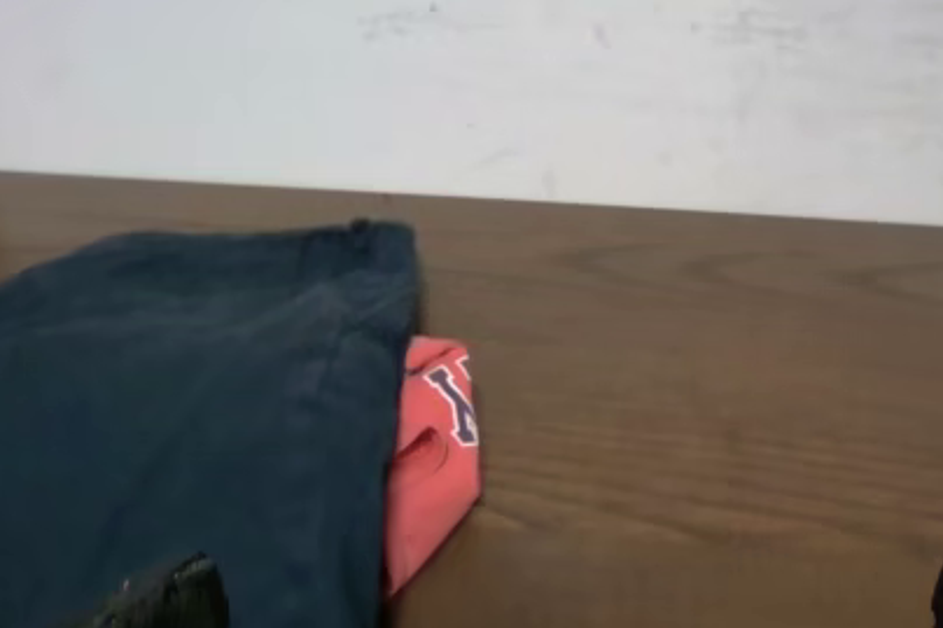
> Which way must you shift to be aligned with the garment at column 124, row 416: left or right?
Left.
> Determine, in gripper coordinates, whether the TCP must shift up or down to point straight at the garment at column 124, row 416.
Down.
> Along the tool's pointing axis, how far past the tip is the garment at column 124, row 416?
Approx. 17.7 centimetres.
